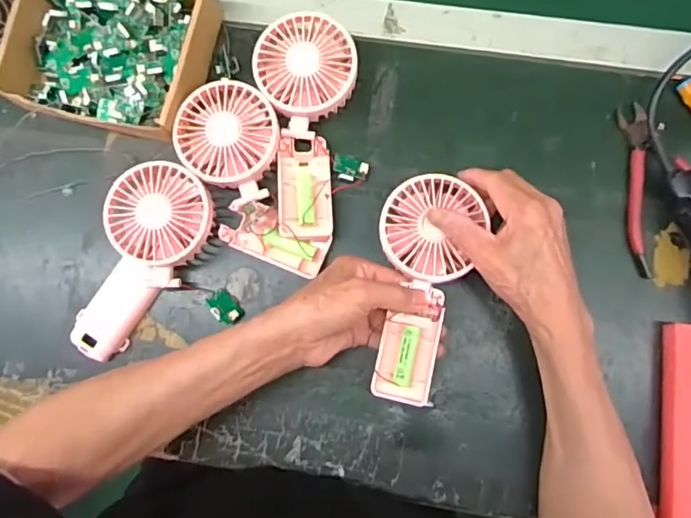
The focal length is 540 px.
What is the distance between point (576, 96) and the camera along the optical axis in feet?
1.592

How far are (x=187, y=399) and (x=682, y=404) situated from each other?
384 mm

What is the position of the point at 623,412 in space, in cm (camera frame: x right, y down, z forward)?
(23.4, 12.9, 45.7)

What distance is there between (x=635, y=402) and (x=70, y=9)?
603 mm

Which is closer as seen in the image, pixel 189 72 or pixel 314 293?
pixel 314 293

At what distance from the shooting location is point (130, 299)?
46.8cm

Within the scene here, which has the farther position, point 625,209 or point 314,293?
point 625,209

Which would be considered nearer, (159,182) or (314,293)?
(314,293)

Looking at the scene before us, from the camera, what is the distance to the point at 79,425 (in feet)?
1.174

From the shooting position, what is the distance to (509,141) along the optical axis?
1.604ft

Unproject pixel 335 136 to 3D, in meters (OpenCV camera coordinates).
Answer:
(-0.009, -0.110, 0.489)

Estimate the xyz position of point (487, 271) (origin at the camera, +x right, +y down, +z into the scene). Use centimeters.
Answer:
(10.9, 0.9, 41.5)

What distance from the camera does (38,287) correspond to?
19.18 inches

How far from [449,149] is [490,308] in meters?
0.148

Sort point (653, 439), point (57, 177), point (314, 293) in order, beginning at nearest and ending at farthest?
point (314, 293) → point (653, 439) → point (57, 177)

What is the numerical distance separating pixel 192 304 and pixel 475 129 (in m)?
0.300

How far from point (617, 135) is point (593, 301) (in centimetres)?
14.8

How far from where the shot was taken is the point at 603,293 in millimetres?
467

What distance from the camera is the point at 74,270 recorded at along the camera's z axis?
49.0 centimetres

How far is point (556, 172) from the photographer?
48.0cm

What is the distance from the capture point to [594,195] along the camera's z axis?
1.550ft

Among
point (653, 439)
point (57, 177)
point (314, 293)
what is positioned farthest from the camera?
point (57, 177)

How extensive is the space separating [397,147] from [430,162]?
0.032 meters
